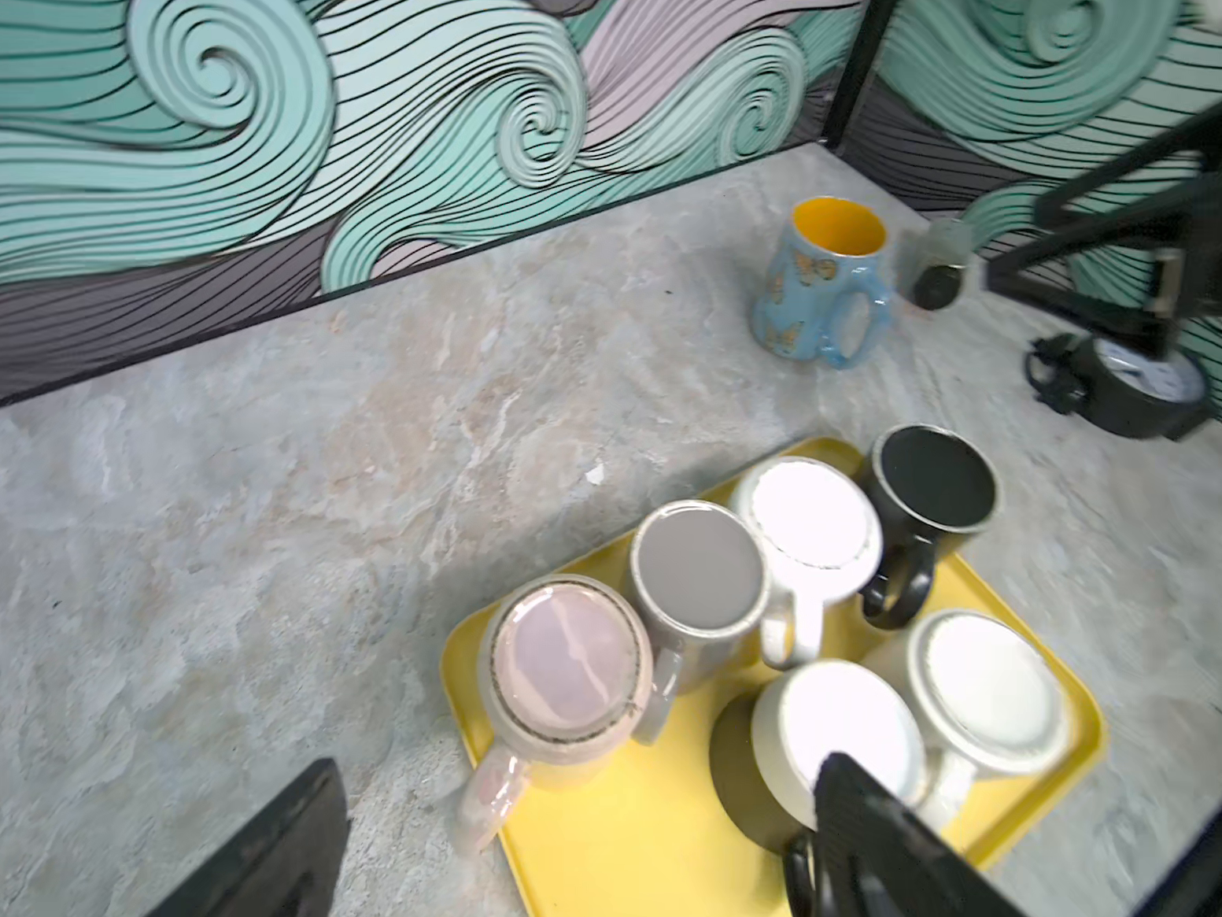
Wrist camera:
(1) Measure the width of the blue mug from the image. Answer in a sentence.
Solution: It's about 10.3 centimetres across.
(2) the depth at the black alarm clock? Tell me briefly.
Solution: 47.0 centimetres from the camera.
